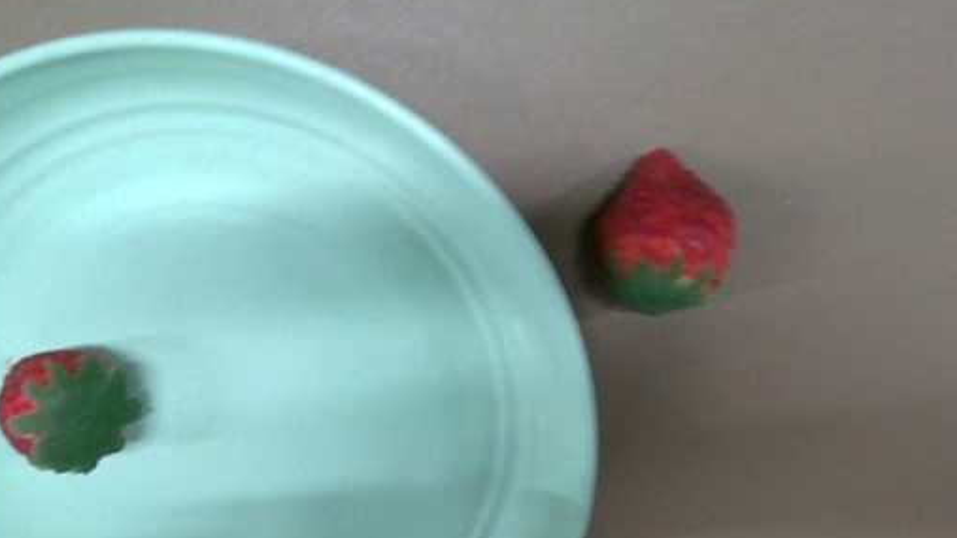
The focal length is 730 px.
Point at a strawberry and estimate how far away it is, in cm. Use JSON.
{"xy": [65, 404], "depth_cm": 18.1}
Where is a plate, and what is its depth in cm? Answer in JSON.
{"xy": [346, 329], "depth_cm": 19.0}
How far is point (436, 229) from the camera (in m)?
0.177
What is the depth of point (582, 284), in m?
0.190
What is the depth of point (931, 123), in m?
0.176
